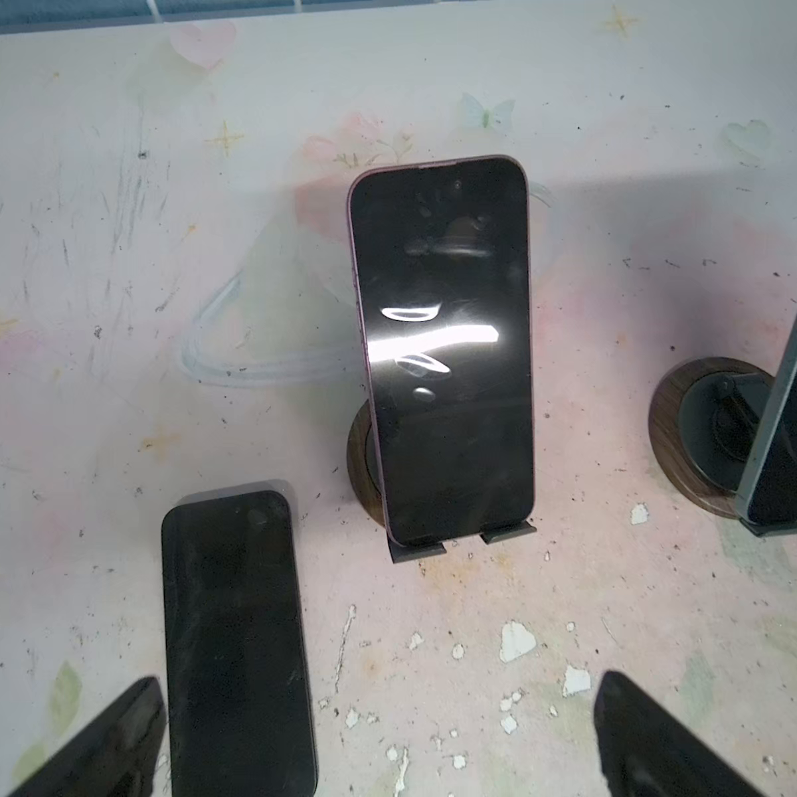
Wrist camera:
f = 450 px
Put a dot at the midpoint of the pink-rimmed phone seen at [438, 346] and the flat phone seen at [239, 641]: is the pink-rimmed phone seen at [438, 346] to the dot's right or left?
A) left
B) right
-> B)
To stop the flat phone seen at [239, 641] from being pushed sideways into the pink-rimmed phone seen at [438, 346], which side of the flat phone seen at [239, 641] should a stopper go on, left or right, as the camera sees it?
A) right
B) left
-> A)
